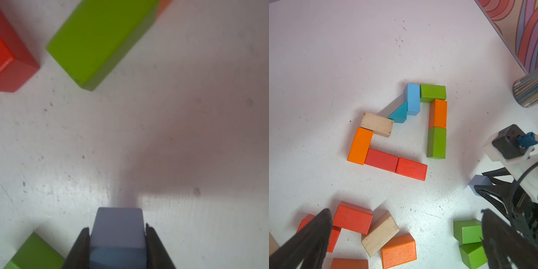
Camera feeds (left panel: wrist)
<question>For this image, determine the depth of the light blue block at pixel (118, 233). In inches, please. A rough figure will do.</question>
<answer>3 inches</answer>
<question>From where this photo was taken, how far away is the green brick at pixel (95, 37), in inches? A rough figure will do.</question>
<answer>4 inches</answer>
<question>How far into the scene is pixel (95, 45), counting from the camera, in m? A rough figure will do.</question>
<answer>0.10 meters</answer>
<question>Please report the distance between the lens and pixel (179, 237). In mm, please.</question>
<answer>146 millimeters</answer>
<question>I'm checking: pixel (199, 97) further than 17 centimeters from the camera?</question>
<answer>No</answer>
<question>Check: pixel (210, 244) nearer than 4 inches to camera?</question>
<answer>No</answer>
